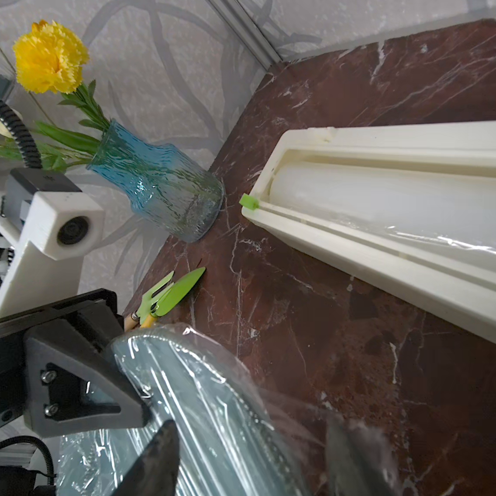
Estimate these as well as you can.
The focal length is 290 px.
Q: Before grasping the plastic wrap at x=239, y=479, what lateral and vertical alignment move is needed, in centimeters? Round it.
A: left: 0, then down: 2
